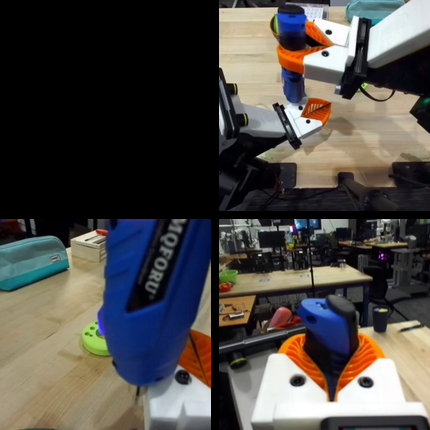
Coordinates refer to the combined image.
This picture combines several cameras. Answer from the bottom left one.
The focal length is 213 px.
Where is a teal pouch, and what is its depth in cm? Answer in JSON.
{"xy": [23, 259], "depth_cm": 52.9}
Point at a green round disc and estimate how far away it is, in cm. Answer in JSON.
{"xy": [93, 338], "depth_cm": 39.2}
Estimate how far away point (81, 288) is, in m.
0.572
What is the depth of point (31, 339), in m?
0.400
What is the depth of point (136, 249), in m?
0.084
